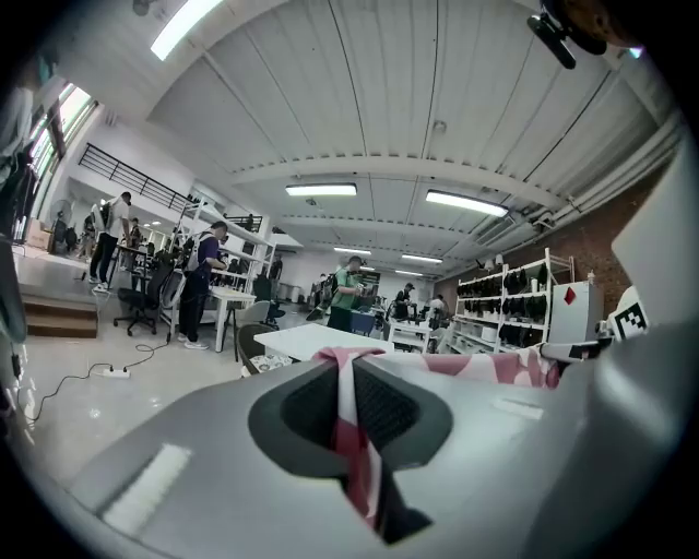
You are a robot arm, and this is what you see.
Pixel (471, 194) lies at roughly 210 centimeters from the camera.
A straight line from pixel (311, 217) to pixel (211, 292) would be 317 centimeters long.
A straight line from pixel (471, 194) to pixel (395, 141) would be 154 centimeters long.
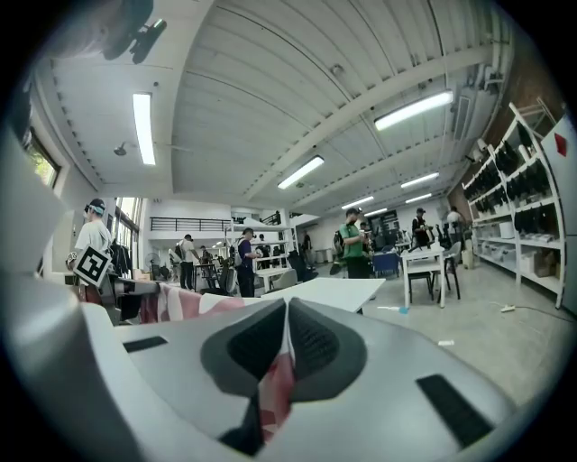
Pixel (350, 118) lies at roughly 146 centimeters from the camera.
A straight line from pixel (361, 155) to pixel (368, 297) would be 310 centimeters long.
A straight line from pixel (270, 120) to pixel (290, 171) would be 149 centimeters long.
